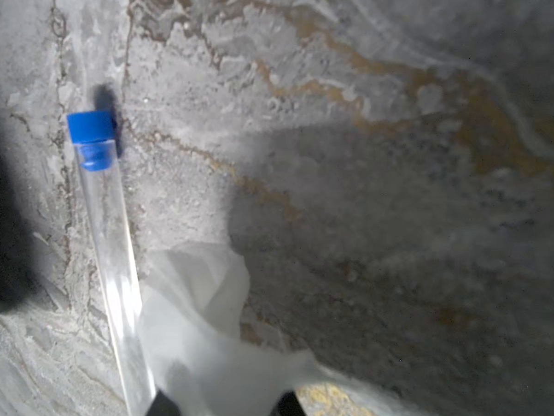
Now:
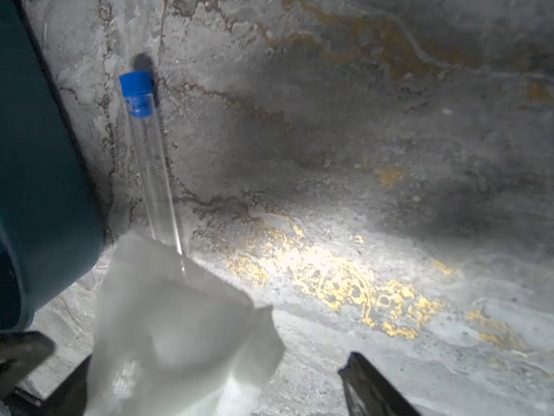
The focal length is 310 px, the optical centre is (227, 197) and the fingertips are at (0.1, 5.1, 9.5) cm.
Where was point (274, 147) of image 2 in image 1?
[273, 237]
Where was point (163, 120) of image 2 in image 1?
[127, 174]
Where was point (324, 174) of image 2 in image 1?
[347, 290]
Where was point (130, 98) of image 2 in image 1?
[80, 146]
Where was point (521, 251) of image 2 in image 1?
out of view
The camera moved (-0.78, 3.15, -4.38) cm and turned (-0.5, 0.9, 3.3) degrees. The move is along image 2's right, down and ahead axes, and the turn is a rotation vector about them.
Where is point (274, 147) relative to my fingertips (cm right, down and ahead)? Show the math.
Same point in image 1: (273, 237)
Lens distortion: small
Corrected for the turn = (273, 237) rotated by (0.5, -0.9, -3.3) degrees = (270, 232)
Shift in y = 232 - 147 = 85 px
Pixels from centre = 232 - 197 = 35 px
Depth = (focal length * move down - pixels from centre * move ahead) / shift = (310 * 3.15 - 35 * (-4.38)) / 85 = (976.5 - (-153.3)) / 85 = 1129.8 / 85 = 13.3 cm
Right of the camera = (x - centre x) * depth / focal length = (274 - 227) * 13.3 / 310 = 2.0 cm
Down from the camera = (y - centre y) * depth / focal length = (147 - 197) * 13.3 / 310 = -2.1 cm
From the fingertips = (right, down, depth) - fingertips = (2.0, -2.1, 13.3) - (0.1, 5.1, 9.5) = (1.9, -7.2, 3.8) cm
Would the fingertips close on that exact spot? no
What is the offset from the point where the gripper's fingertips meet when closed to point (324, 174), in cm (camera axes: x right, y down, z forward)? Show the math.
Same point in image 1: (347, 290)
Lens distortion: small
Corrected for the turn = (347, 290) rotated by (0.5, -0.9, -3.3) degrees = (346, 280)
Shift in y = 280 - 174 = 106 px
Pixels from centre = 280 - 197 = 83 px
Depth = (focal length * move down - pixels from centre * move ahead) / shift = (310 * 3.15 - 83 * (-4.38)) / 106 = (976.5 - (-363.54)) / 106 = 1340.04 / 106 = 12.6 cm
Right of the camera = (x - centre x) * depth / focal length = (324 - 227) * 12.6 / 310 = 3.9 cm
Down from the camera = (y - centre y) * depth / focal length = (174 - 197) * 12.6 / 310 = -0.9 cm
From the fingertips = (right, down, depth) - fingertips = (3.9, -0.9, 12.6) - (0.1, 5.1, 9.5) = (3.8, -6.0, 3.1) cm
Would the fingertips close on that exact spot? no
